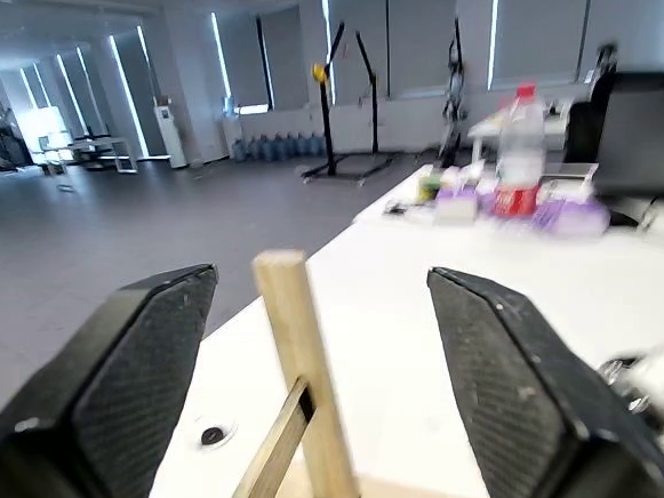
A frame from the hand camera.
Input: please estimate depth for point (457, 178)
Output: Approx. 97.5 cm
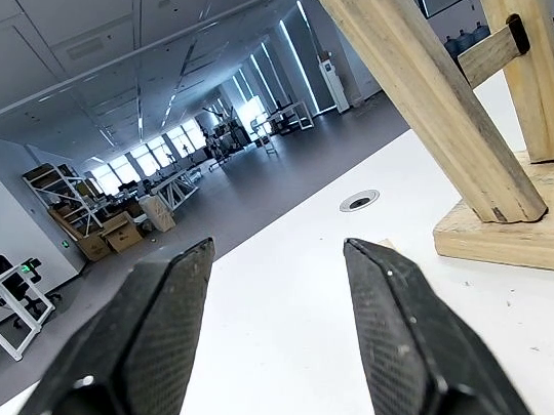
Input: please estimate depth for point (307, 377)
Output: Approx. 21.1 cm
